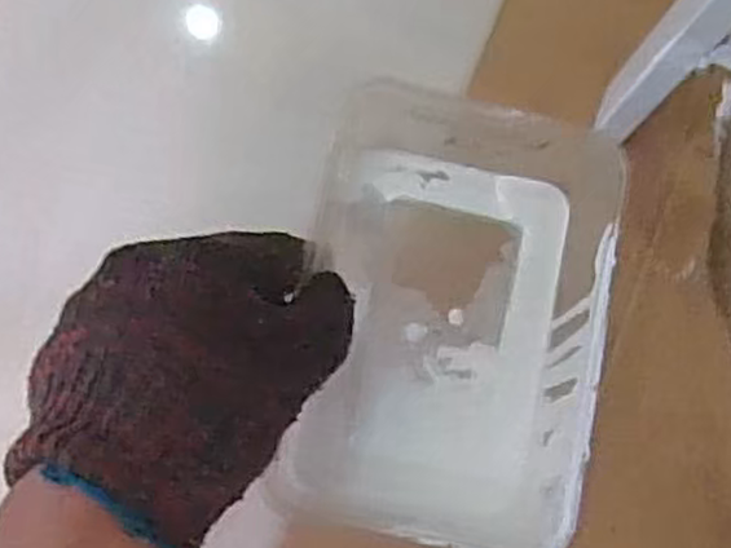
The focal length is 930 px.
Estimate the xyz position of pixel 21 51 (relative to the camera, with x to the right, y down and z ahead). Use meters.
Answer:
(-0.167, -0.109, 0.481)

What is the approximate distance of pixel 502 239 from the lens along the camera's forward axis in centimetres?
40.2

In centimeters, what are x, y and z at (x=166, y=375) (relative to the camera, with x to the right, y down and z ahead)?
(-5.7, 3.0, 27.6)

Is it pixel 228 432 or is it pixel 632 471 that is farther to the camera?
pixel 632 471

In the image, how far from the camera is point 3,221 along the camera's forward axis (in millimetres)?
484

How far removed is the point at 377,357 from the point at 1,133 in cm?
22.9

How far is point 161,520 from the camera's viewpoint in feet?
0.871

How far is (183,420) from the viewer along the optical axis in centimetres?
27.0

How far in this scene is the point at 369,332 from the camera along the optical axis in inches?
15.37

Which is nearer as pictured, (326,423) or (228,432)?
(228,432)

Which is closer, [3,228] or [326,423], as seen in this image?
[326,423]

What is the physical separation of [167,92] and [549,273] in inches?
8.91

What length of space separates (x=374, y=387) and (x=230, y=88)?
0.654ft

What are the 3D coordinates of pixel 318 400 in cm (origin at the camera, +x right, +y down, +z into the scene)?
(-1.8, 5.2, 37.7)

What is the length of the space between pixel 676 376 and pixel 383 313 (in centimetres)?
16.1

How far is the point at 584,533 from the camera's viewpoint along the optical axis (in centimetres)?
44.3

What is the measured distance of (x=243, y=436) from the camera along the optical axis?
0.944 feet

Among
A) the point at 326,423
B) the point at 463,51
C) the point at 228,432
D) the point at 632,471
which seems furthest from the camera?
the point at 463,51

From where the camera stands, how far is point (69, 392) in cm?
28.0

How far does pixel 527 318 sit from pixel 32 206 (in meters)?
0.260

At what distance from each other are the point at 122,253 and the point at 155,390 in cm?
5.5

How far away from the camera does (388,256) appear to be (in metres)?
0.400

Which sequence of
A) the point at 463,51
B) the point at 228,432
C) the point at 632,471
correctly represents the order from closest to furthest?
the point at 228,432, the point at 632,471, the point at 463,51
